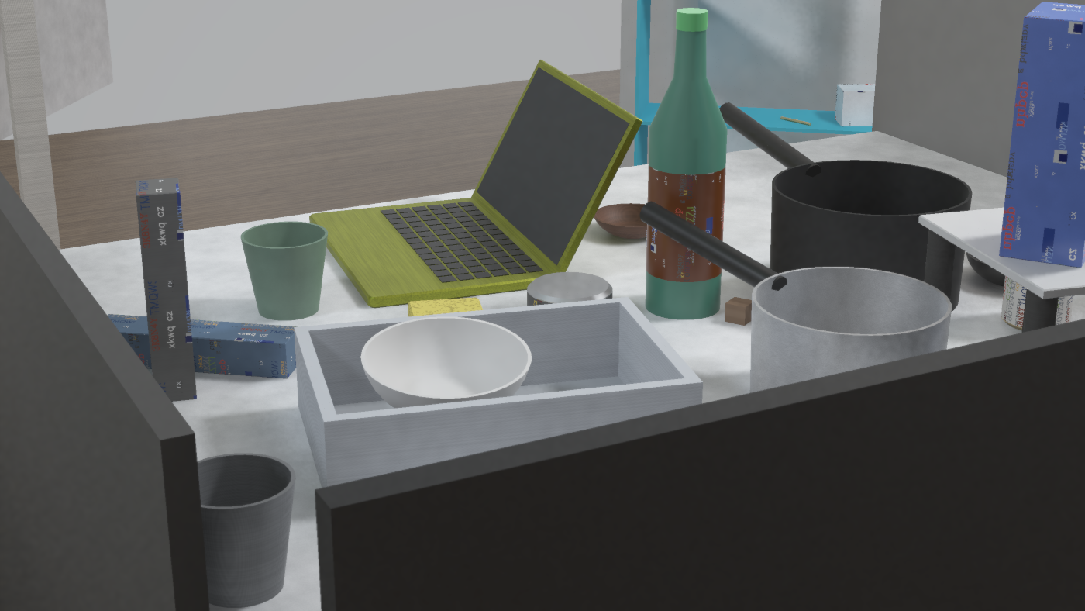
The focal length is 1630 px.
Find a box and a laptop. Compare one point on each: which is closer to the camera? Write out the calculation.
Box: pixel (166, 286), depth ≈ 140.3 cm
Laptop: pixel (504, 211), depth ≈ 188.0 cm
Compare the depths: 140.3 < 188.0
Closer: box
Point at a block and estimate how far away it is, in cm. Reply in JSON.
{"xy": [738, 311], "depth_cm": 161.2}
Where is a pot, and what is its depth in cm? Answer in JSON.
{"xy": [821, 309], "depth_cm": 150.0}
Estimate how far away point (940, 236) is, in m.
1.45
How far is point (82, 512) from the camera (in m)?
1.20
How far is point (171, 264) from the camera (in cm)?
139.8
